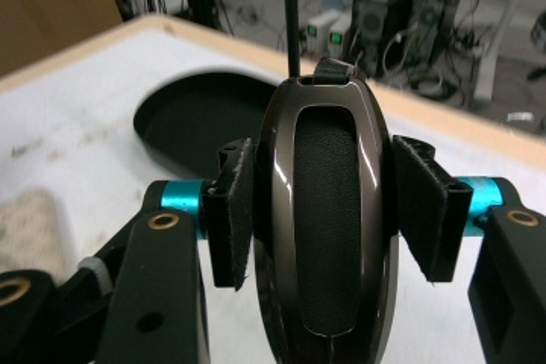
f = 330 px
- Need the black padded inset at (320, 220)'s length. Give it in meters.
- That's around 0.065 meters.
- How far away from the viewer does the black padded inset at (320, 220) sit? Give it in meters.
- Looks like 0.094 meters.
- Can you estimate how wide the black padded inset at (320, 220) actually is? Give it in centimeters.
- Somewhere near 1.8 centimeters.
